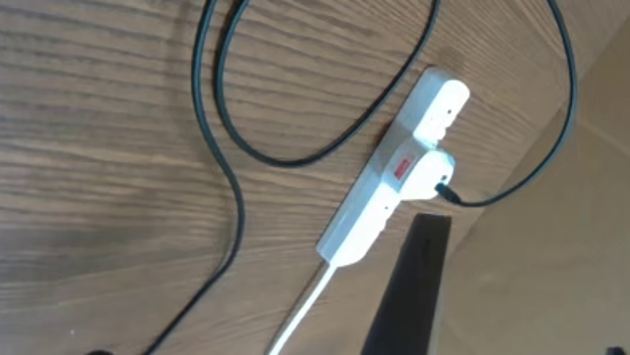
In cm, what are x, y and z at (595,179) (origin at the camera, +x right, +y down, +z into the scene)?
(40.2, 0.2, 71.1)

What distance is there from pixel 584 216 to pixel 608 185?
0.179 ft

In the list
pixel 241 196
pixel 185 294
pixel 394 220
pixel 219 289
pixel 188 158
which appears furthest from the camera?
pixel 394 220

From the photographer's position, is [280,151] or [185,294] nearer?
[280,151]

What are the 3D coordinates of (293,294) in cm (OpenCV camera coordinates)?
(-2.1, 12.2, 54.3)

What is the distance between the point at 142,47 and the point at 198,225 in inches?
5.75

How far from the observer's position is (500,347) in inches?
30.76

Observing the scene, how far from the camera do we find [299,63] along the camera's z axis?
1.118 feet

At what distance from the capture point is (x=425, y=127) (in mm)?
448

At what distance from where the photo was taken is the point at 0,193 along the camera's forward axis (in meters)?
0.263

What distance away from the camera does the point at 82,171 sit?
0.284m

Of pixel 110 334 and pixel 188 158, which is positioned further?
pixel 110 334

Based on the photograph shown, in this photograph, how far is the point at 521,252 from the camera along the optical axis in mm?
771

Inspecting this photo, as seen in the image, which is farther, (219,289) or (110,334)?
(219,289)

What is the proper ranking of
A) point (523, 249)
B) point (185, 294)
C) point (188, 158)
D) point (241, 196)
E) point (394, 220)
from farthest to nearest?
point (523, 249) > point (394, 220) > point (185, 294) > point (241, 196) > point (188, 158)

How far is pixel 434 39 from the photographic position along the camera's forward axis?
1.387 feet

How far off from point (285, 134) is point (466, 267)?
556 millimetres

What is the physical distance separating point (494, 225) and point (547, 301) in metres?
0.139

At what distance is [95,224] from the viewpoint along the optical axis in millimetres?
312

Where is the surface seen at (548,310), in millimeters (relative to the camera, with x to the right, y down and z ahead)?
(348, 199, 739)

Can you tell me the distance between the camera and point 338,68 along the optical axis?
366 mm

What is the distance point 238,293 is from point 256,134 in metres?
0.176

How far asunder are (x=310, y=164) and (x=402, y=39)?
120 millimetres
